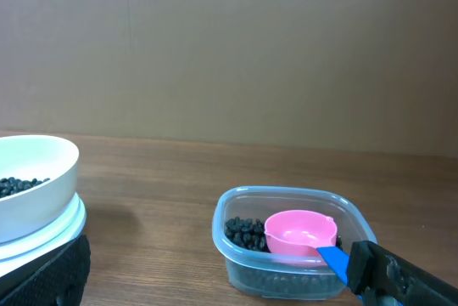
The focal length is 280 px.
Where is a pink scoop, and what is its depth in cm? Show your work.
Pixel: (300, 230)
Opposite edges: (265, 230), (336, 235)
Size in the image = sqrt((336 - 265)^2 + (235 - 230)^2) = 71 px
True size: about 7.3 cm
Depth = focal length * true size / size in the image = 280 * 7.3 / 71 = 28.8 cm
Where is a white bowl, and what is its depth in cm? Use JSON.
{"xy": [29, 156], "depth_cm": 37.7}
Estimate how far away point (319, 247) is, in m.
0.247
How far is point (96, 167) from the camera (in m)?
0.511
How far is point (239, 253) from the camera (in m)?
0.245
